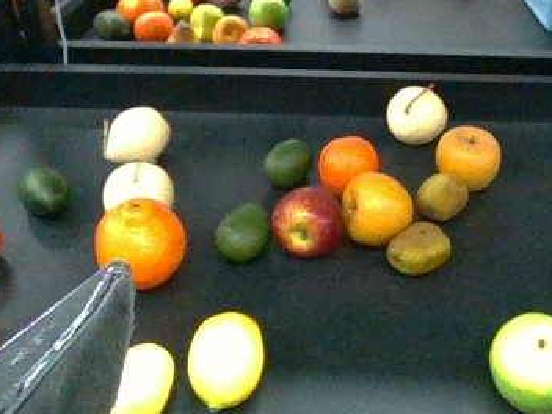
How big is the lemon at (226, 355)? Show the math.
Real size ≈ 8.0 cm
Edge pixels: (226, 312), (226, 406)
Apparent size = 406 - 312 = 94 px
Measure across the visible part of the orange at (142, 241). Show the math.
Real size ≈ 9.4 cm
Edge pixels: (103, 217), (179, 263)
Apparent size = √((179 - 103)² + (263 - 217)²) = 89 px
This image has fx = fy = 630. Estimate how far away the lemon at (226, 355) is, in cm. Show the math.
Depth = focal length × real size / apparent size = 630 × 8.0 / 94 = 53.6 cm
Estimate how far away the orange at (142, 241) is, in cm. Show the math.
Depth = focal length × real size / apparent size = 630 × 9.4 / 89 = 66.5 cm
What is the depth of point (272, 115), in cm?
102.6
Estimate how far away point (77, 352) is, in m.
0.080
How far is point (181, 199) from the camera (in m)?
0.823
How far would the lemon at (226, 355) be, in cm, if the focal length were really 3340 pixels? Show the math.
Depth = focal length × real size / apparent size = 3340 × 8.0 / 94 = 284.3 cm
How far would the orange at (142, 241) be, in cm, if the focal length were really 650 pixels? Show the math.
Depth = focal length × real size / apparent size = 650 × 9.4 / 89 = 68.7 cm
